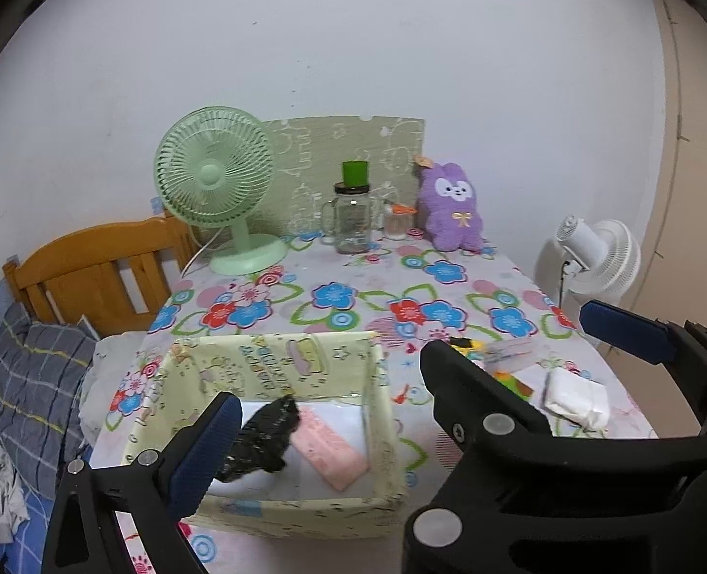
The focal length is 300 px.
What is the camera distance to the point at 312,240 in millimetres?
685

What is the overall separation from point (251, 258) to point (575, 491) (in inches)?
23.57

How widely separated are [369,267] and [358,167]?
0.19 m

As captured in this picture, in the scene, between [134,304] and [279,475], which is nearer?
[279,475]

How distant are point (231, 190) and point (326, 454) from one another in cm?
40.9

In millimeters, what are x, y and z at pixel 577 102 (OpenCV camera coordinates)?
(655, -575, 573)

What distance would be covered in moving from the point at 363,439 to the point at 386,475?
0.10m

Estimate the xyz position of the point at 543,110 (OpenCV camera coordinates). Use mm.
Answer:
(518, -506, 598)

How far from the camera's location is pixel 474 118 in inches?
24.21

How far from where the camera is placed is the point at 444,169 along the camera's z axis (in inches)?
25.69

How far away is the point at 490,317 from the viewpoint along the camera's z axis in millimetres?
426

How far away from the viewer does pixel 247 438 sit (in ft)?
0.74

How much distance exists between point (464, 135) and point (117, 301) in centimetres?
107.4

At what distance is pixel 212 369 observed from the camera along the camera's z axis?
263 mm

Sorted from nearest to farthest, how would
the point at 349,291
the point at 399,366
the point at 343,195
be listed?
the point at 399,366
the point at 349,291
the point at 343,195

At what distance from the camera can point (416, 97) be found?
0.58m

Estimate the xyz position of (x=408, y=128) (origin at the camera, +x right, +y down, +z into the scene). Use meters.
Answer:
(0.126, -0.374, 0.624)

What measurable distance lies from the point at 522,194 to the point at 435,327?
0.59m

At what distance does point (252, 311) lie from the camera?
454mm

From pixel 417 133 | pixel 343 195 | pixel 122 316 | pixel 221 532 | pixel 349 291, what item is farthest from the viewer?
pixel 122 316

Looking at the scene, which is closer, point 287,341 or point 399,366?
point 287,341

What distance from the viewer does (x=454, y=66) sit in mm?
541

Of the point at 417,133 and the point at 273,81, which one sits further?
the point at 417,133
